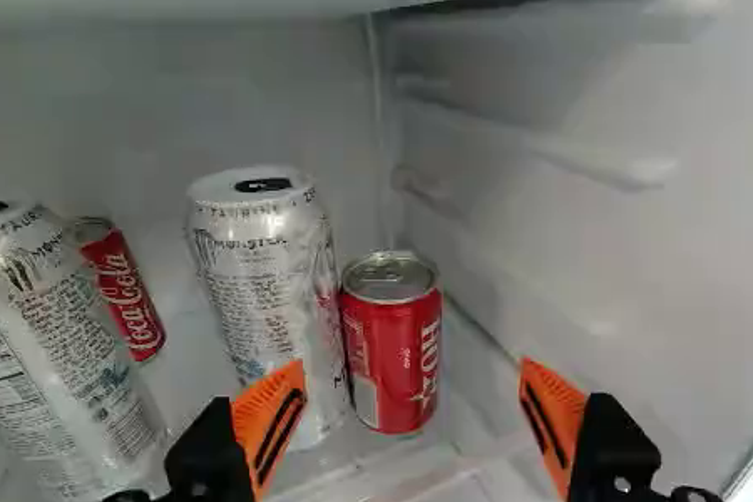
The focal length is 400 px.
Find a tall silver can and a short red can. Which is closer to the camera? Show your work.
Tall silver can: pixel (260, 271), depth ~ 17.5 cm
Short red can: pixel (392, 343), depth ~ 21.1 cm
Compare the depths: 17.5 < 21.1
Answer: tall silver can
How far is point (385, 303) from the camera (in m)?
0.201
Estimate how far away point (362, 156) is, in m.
0.401
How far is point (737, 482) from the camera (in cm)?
17.7
